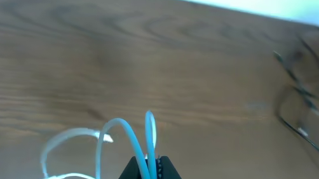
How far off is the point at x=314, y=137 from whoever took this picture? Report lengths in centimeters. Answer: 61.9 centimeters
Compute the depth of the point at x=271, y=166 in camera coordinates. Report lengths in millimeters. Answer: 523 millimeters
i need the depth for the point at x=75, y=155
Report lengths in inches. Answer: 14.2 inches
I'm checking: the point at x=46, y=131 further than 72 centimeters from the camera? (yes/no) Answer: No
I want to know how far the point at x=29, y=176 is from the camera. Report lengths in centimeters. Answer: 32.4 centimeters
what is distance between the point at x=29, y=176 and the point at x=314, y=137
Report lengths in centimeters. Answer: 73.1 centimeters
